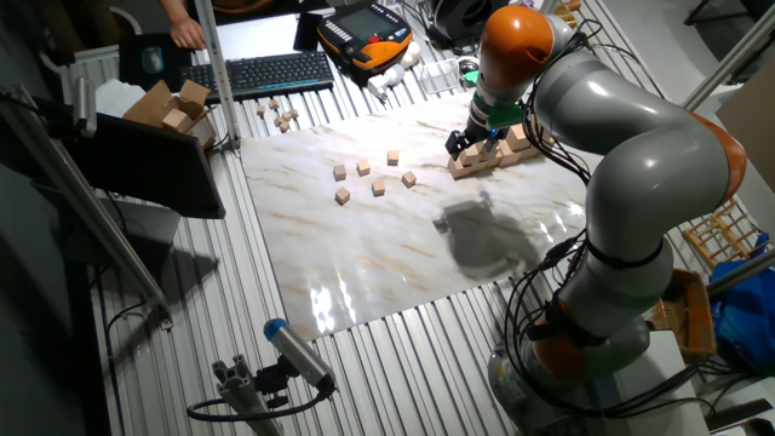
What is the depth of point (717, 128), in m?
0.753
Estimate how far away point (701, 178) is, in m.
0.699
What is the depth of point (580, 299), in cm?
90.5
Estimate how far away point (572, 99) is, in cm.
83.4
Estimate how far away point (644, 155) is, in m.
0.710
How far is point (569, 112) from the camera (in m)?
0.837
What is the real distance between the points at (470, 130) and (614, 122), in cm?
44.0
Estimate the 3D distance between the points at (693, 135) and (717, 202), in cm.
9.5
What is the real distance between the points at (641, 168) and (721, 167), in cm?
10.4
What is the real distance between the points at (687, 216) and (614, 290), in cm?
17.5
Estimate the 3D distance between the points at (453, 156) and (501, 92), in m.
0.272
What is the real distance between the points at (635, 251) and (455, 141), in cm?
55.5
